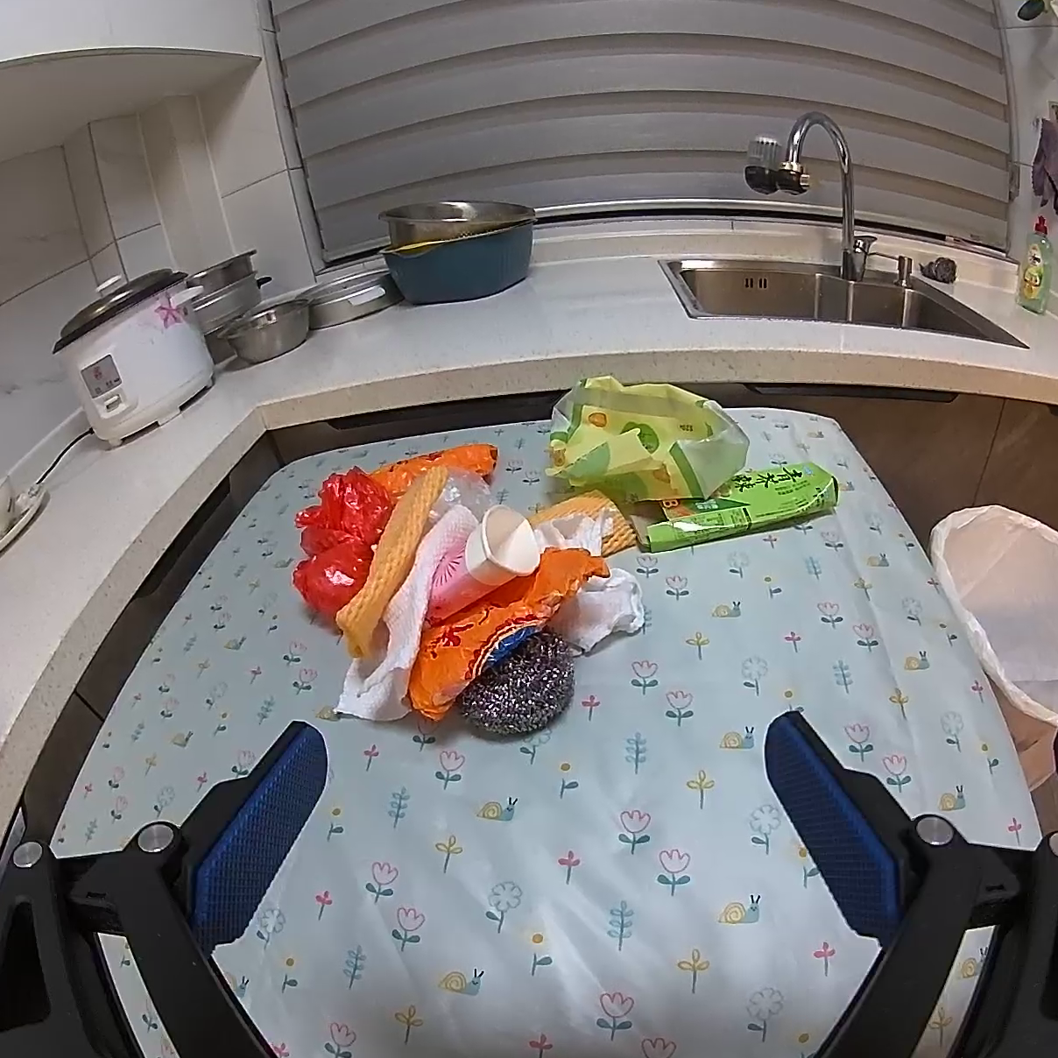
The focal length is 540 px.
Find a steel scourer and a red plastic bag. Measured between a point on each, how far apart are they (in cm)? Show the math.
Steel scourer: pixel (518, 689), depth ≈ 28.8 cm
Red plastic bag: pixel (330, 537), depth ≈ 41.3 cm
Offset in the image plane ≈ 18.1 cm
Depth offset = 41.3 − 28.8 = 12.5 cm
Total distance = √(offset in the image plane² + depth offset²) = √(18.1² + 12.5²) = 22.0 cm
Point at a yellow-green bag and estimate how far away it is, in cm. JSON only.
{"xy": [631, 433], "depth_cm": 38.5}
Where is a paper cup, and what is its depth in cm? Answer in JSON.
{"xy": [505, 550], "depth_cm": 31.9}
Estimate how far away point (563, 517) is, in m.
0.379
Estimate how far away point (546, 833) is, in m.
0.254
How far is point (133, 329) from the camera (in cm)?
56.0
